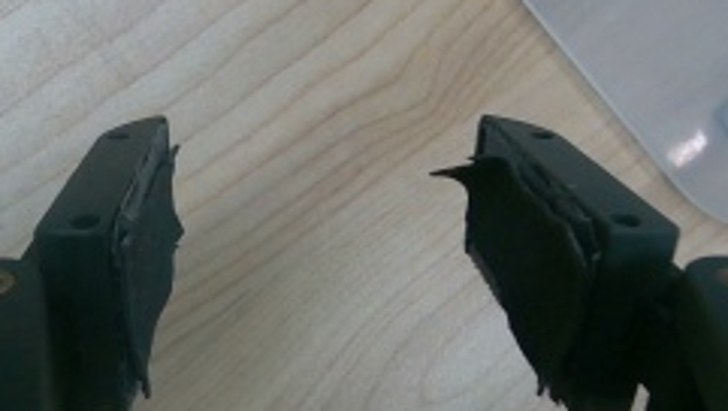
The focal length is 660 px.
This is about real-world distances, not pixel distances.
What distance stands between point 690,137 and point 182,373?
141 millimetres

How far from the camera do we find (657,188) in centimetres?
17.8

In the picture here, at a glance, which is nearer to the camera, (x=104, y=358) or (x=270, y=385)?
(x=104, y=358)

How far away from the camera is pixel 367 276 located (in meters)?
0.156

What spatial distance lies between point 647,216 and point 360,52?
95 millimetres

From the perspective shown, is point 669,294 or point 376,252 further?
point 376,252

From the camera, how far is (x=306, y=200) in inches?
6.10

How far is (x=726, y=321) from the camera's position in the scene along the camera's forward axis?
0.071m

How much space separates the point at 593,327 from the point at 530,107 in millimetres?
98

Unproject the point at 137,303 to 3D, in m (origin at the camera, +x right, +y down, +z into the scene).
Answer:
(-0.029, 0.013, 0.081)

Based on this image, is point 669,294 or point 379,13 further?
point 379,13

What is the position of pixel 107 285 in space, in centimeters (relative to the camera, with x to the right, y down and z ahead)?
(-3.0, 1.0, 7.5)

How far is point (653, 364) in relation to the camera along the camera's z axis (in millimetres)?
82

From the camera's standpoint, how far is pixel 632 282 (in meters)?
0.082

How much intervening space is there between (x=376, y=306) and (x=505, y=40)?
0.076 metres

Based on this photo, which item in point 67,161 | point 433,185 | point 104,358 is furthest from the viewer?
point 433,185

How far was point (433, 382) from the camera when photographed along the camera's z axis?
156 mm

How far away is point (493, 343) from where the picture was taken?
0.161 meters

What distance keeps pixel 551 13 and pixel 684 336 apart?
12.1 cm

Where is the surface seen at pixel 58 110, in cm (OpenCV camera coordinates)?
(-7.1, -2.2, 14.3)

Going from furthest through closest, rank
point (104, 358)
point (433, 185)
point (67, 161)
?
point (433, 185), point (67, 161), point (104, 358)

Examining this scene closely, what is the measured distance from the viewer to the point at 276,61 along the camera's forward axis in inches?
6.22
